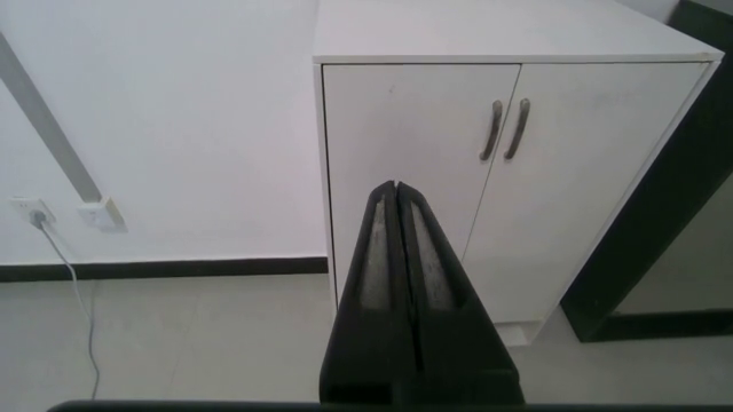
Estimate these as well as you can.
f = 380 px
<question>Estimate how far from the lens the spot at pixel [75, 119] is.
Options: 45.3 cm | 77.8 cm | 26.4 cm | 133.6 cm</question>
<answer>77.8 cm</answer>
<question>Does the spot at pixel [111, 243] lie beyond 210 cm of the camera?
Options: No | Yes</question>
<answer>No</answer>
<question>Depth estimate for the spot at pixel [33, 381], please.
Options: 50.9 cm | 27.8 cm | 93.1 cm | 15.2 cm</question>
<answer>93.1 cm</answer>
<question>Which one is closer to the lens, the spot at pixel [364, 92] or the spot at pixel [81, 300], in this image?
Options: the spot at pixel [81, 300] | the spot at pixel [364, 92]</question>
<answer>the spot at pixel [364, 92]</answer>
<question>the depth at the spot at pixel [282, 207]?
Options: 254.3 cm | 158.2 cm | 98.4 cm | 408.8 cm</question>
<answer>98.4 cm</answer>
